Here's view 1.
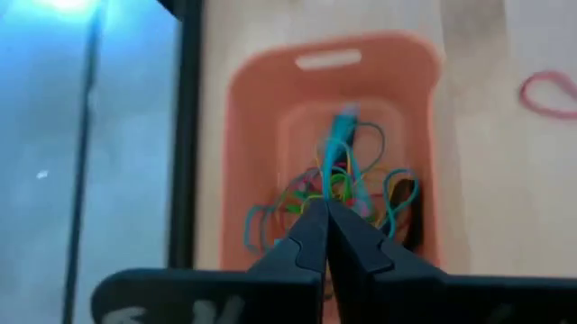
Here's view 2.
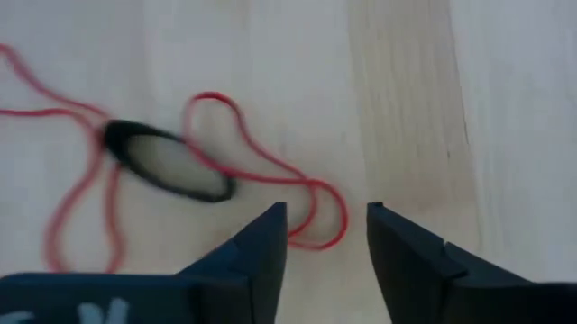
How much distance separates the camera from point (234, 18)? 0.135 metres
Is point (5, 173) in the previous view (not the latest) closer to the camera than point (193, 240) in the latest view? nope
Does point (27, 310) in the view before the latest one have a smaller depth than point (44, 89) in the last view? nope
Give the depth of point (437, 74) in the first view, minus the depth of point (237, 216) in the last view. 0.045 metres
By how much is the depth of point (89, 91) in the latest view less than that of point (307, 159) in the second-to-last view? 0.124 metres
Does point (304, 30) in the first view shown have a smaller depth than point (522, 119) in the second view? nope
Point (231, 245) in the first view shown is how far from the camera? 0.200 metres
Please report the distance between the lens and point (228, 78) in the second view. 0.134 metres
